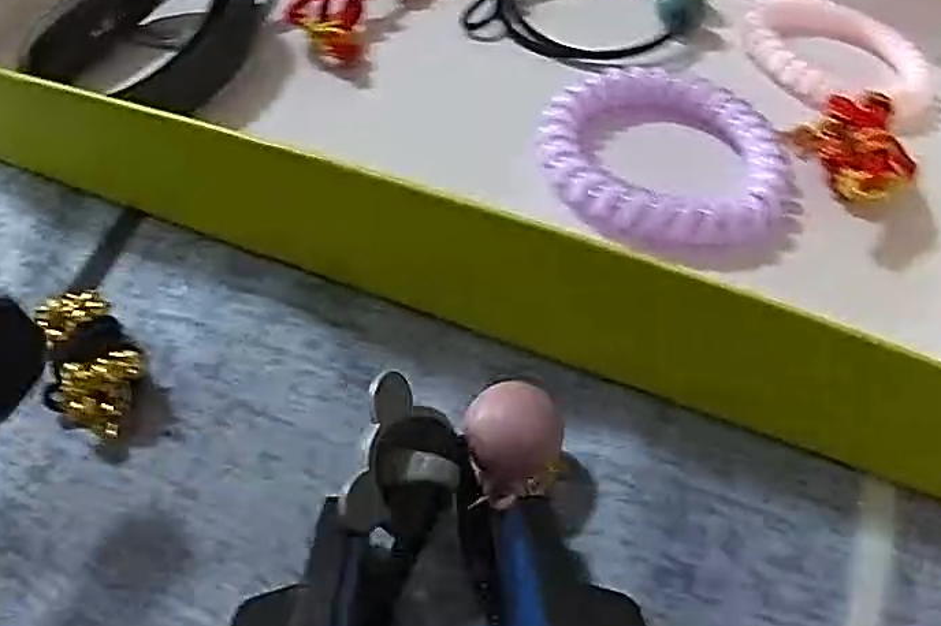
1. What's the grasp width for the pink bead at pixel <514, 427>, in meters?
0.014m
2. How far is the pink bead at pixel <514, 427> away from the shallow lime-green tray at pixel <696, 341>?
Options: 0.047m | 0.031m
0.031m
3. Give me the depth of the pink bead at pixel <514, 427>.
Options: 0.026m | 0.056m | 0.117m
0.117m
